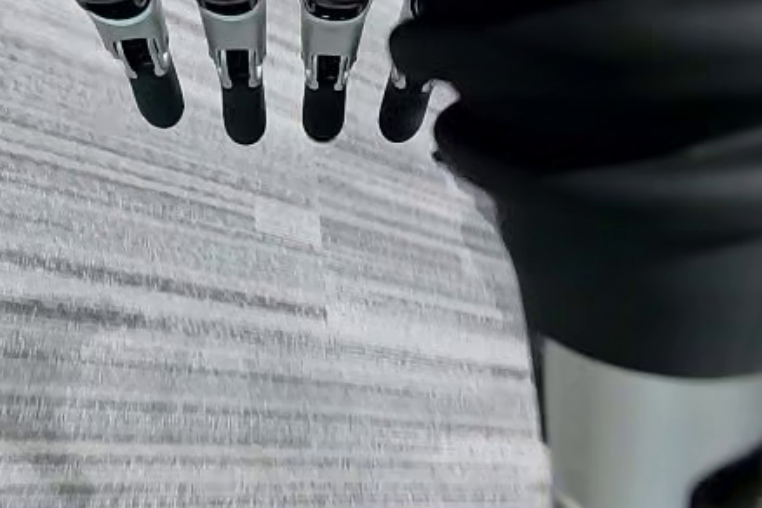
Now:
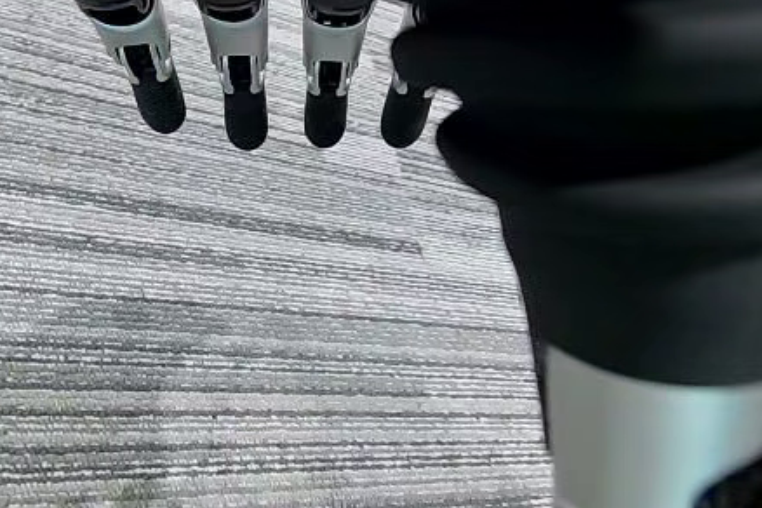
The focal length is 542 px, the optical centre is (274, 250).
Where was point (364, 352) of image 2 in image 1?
[262, 410]
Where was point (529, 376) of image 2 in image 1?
[397, 433]
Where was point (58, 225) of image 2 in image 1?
[9, 290]
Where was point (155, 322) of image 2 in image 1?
[86, 381]
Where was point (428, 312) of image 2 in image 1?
[322, 374]
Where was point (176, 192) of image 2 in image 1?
[117, 259]
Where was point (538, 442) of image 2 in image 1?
[394, 490]
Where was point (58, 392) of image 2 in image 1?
out of view
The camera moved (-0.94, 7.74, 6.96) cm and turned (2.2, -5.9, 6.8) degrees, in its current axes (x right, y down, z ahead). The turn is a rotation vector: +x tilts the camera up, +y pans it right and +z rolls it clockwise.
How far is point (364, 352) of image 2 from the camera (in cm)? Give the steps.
In image 1: (262, 410)
Lens distortion: small
With the camera's turn undone = (262, 410) rotated by (-2.2, 5.9, -6.8) degrees = (339, 431)
Disparity in y = 431 - 352 = 79 px
Pixels from centre = 431 - 250 = 181 px
Depth = (focal length * move down - pixels from centre * move ahead) / disparity = (542 * 7.74 - 181 * 6.96) / 79 = (4195.08 - 1259.76) / 79 = 2935.32 / 79 = 37.2 cm
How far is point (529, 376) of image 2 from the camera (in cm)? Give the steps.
In image 1: (397, 433)
Lens distortion: small
With the camera's turn undone = (397, 433) rotated by (-2.2, 5.9, -6.8) degrees = (483, 443)
Disparity in y = 443 - 376 = 67 px
Pixels from centre = 443 - 250 = 193 px
Depth = (focal length * move down - pixels from centre * move ahead) / disparity = (542 * 7.74 - 193 * 6.96) / 67 = (4195.08 - 1343.28) / 67 = 2851.8 / 67 = 42.6 cm
